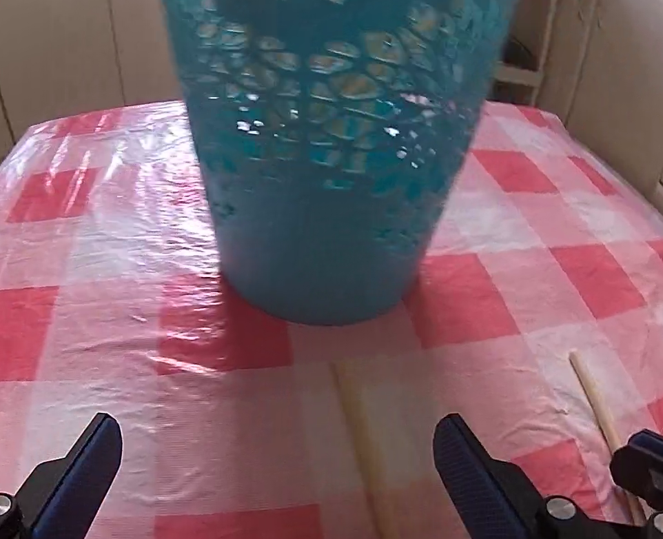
[INFO] estimated depth of the spot at pixel (9, 269): 18.0cm
[INFO] estimated depth of the blue basket seen at (325, 130): 11.5cm
[INFO] estimated depth of the spot at pixel (127, 384): 14.7cm
[INFO] estimated depth of the spot at pixel (386, 483): 13.2cm
[INFO] estimated depth of the spot at pixel (324, 419): 14.9cm
